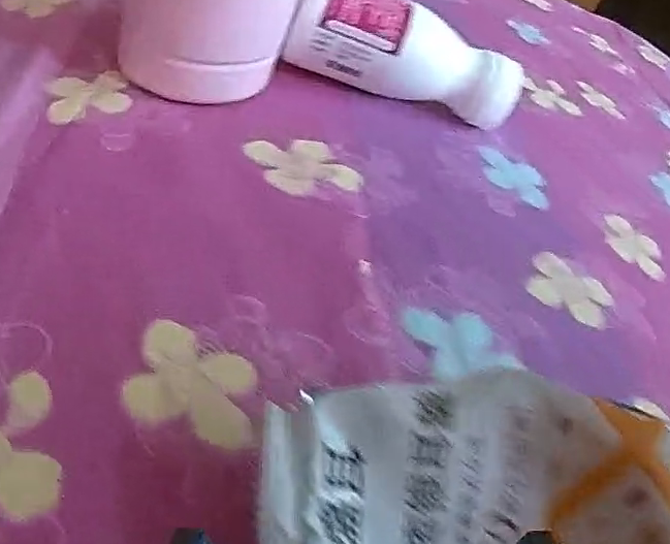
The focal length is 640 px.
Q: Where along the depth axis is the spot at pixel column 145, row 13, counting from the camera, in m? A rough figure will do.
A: 0.23 meters or so.
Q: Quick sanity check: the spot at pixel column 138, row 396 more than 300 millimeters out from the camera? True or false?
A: false
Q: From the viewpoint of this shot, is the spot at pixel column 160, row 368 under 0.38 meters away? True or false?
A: true
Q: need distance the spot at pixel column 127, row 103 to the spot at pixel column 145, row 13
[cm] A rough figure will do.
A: Approximately 4 centimeters.
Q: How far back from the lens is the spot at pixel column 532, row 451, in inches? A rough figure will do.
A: Looks like 6 inches.
